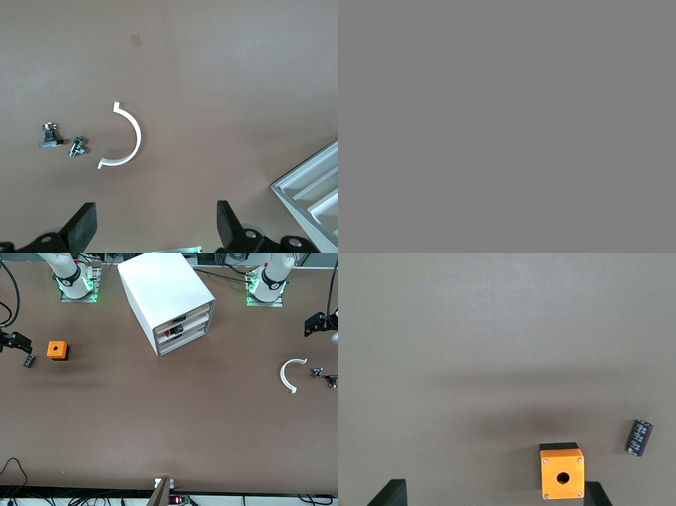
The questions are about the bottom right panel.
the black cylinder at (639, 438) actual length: 6.6 centimetres
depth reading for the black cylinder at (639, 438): 54.5 centimetres
